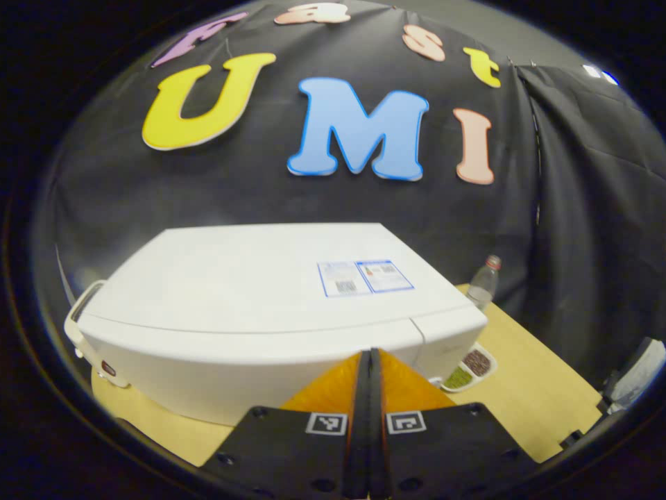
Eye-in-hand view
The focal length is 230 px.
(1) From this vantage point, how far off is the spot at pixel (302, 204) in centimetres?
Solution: approximately 51.0 centimeters
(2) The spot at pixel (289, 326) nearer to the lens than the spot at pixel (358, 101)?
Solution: yes
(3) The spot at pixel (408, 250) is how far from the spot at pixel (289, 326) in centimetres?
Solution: approximately 19.9 centimeters
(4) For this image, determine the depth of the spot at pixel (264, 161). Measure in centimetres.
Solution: approximately 44.5 centimeters
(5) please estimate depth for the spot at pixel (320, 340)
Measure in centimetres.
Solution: approximately 14.0 centimeters
